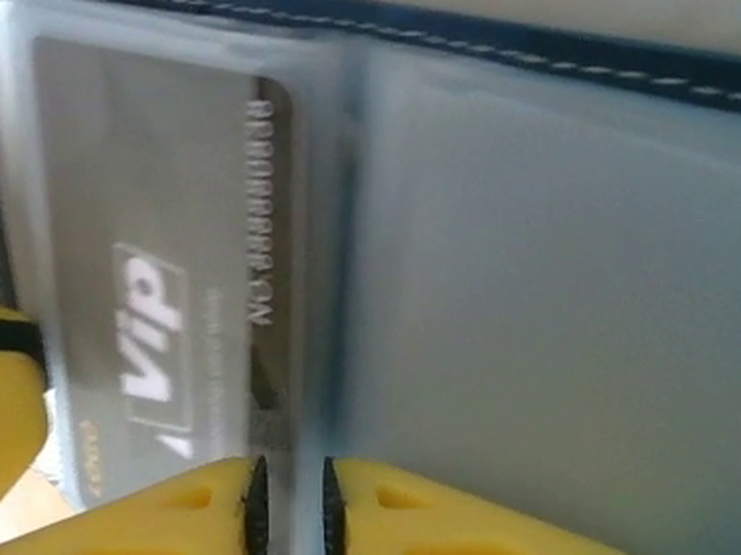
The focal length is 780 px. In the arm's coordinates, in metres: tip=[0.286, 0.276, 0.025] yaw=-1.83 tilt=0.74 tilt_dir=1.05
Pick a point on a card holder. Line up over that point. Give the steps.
Card holder: at (601, 287)
Where the gripper would land: (309, 487)
Gap right in the picture ≈ 0.030 m
Gap up in the picture ≈ 0.033 m
Picture right, in the arm's axes = (cos(yaw), sin(yaw)) = (cos(-1.83), sin(-1.83)) = (-0.256, -0.967)
Picture up, in the arm's axes = (-sin(yaw), cos(yaw)) = (0.967, -0.256)
Move = gap right × picture right + gap up × picture up = 0.030 × (-0.256, -0.967) + 0.033 × (0.967, -0.256) = (0.024, -0.037) m
Goal = tip + move = (0.286, 0.276) + (0.024, -0.037) = (0.310, 0.239) m
Distance to move = √(0.024² + (-0.037)²) = 0.044 m
Already lined up (within 0.02 m)? 0.044 ≥ 0.02, so no
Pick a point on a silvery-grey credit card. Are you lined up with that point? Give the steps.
Silvery-grey credit card: at (166, 155)
Where the gripper would land: (309, 487)
Gap right in the picture ≈ -0.024 m
Gap up in the picture ≈ 0.038 m
Picture right, in the arm's axes = (cos(yaw), sin(yaw)) = (cos(-1.83), sin(-1.83)) = (-0.256, -0.967)
Picture up, in the arm's axes = (-sin(yaw), cos(yaw)) = (0.967, -0.256)
Move = gap right × picture right + gap up × picture up = -0.024 × (-0.256, -0.967) + 0.038 × (0.967, -0.256) = (0.043, 0.013) m
Goal = tip + move = (0.286, 0.276) + (0.043, 0.013) = (0.329, 0.289) m
Distance to move = √(0.043² + 0.013²) = 0.045 m
Lined up (within 0.02 m)? 0.045 ≥ 0.02, so no
